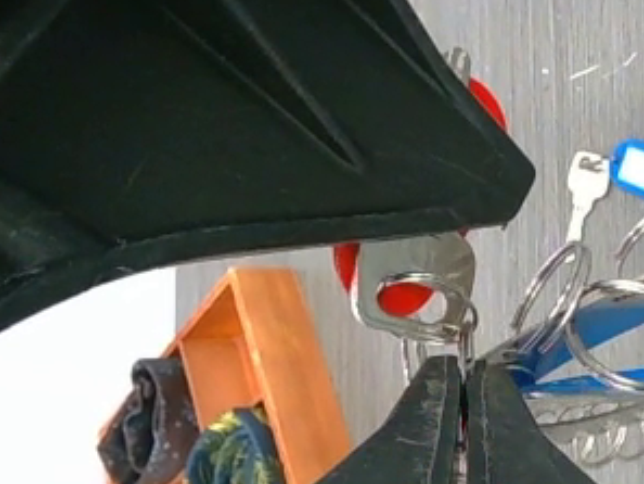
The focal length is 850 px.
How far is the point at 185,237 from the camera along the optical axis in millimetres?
109

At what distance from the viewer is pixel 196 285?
71.7cm

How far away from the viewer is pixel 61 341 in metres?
0.73

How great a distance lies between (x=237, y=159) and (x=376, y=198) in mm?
23

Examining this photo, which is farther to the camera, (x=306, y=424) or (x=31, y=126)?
(x=306, y=424)

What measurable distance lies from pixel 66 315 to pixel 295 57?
0.65 m

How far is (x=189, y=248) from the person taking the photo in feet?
0.36

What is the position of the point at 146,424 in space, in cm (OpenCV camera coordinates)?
(-12.2, 13.0, 63.0)

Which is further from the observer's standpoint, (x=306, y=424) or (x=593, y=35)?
(x=306, y=424)

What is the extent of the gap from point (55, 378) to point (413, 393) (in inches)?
25.76

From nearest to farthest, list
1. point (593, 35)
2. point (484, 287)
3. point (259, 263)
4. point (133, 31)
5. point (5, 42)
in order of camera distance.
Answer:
point (5, 42) < point (133, 31) < point (593, 35) < point (484, 287) < point (259, 263)

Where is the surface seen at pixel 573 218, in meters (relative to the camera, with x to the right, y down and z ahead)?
(0.120, -0.012, 0.393)

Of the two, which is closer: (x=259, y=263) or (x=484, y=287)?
(x=484, y=287)

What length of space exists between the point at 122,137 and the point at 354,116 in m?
0.04

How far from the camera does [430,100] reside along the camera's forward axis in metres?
0.14

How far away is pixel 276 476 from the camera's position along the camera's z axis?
503mm

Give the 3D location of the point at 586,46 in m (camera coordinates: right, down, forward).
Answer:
(0.126, -0.093, 0.393)

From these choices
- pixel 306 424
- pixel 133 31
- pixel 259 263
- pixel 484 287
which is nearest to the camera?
pixel 133 31

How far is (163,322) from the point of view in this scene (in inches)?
30.09

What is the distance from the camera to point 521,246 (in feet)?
1.38

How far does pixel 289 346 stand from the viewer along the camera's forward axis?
55.2 centimetres

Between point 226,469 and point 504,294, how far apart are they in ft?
0.76

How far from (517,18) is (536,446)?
0.37 meters
